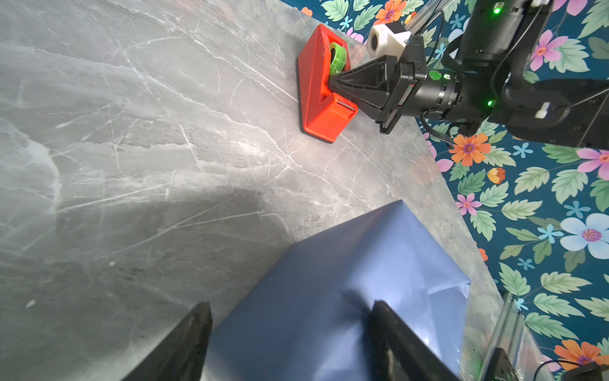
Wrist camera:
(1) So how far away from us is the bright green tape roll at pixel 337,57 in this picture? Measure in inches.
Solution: 12.1 in
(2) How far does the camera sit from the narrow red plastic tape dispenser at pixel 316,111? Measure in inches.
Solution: 11.8 in
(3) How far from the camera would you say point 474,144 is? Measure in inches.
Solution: 22.7 in
